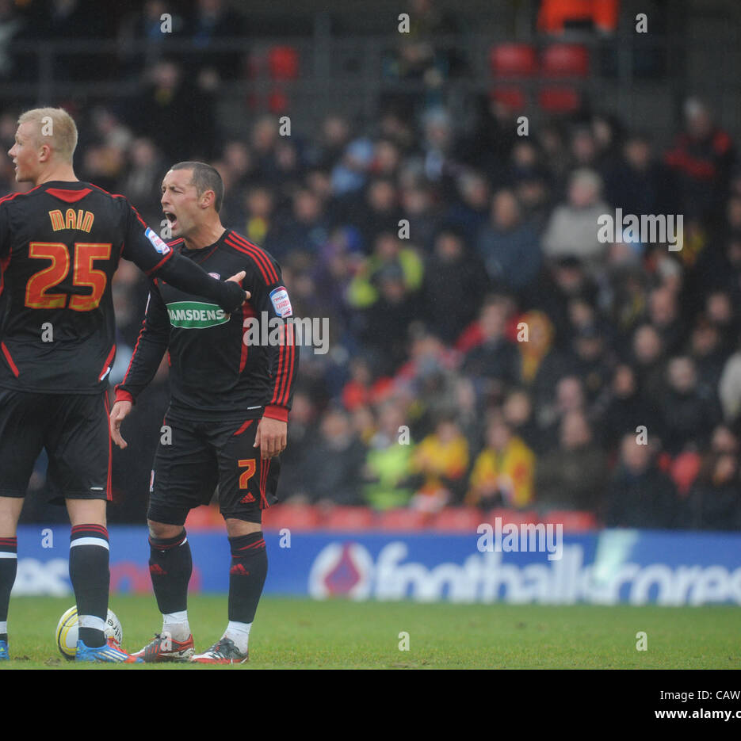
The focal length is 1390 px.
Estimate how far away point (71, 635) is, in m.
6.793
